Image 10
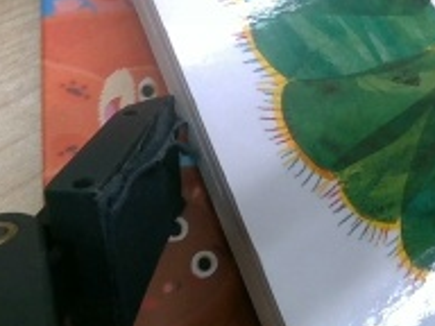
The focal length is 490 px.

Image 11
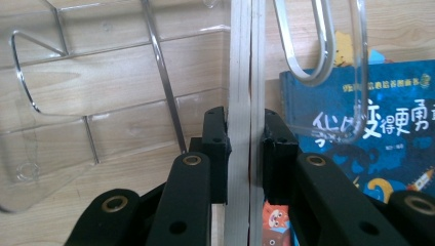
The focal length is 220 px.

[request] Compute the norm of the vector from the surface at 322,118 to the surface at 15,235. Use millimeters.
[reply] 314
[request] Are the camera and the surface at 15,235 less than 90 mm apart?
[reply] no
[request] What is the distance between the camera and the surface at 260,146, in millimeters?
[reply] 93
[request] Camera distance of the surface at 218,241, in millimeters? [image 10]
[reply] 108
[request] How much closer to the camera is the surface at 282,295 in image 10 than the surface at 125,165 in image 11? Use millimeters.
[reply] 140
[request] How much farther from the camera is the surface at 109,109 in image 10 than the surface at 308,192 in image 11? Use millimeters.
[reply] 39
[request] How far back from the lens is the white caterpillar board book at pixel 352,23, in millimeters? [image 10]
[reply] 86
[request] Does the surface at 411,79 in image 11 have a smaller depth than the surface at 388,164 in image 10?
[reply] no
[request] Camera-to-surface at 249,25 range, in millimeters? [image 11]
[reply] 93
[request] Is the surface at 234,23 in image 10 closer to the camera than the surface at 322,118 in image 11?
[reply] yes
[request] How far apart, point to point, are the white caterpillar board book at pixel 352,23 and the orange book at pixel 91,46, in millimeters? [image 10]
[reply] 54
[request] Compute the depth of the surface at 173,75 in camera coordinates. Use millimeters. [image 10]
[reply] 83
